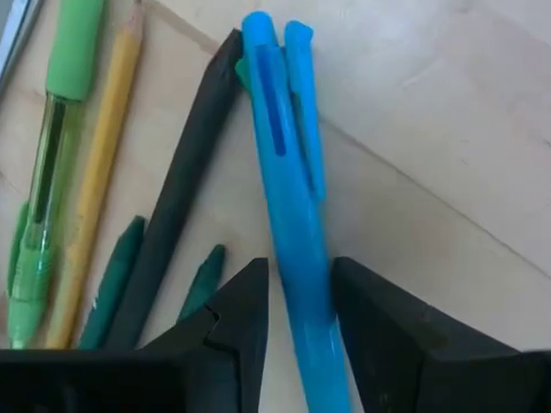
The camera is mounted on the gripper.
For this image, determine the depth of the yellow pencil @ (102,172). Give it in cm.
That's 11.6 centimeters.
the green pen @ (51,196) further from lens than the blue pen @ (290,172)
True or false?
True.
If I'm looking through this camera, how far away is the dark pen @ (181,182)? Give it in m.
Maybe 0.108 meters.
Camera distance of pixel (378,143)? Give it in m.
About 0.101 meters.
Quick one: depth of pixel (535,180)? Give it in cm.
Pixel (535,180) sits about 9.6 centimeters away.
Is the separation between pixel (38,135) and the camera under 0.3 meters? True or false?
True.
